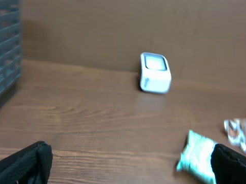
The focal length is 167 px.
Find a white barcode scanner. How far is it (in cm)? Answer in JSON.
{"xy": [155, 73], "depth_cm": 49.4}
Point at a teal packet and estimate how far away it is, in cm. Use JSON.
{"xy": [197, 156], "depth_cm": 28.3}
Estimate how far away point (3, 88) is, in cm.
32.3
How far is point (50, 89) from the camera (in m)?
0.44
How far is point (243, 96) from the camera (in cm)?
61.3
